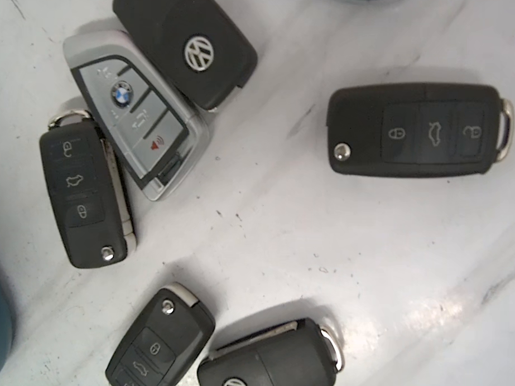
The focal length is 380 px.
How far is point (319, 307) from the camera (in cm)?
17.8
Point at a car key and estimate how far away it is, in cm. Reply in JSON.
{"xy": [418, 130], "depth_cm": 14.2}
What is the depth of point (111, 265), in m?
0.19
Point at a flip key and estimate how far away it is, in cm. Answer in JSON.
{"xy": [183, 32], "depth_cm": 15.1}
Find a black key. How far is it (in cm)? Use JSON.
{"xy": [169, 334], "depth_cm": 17.4}
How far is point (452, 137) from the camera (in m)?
0.14
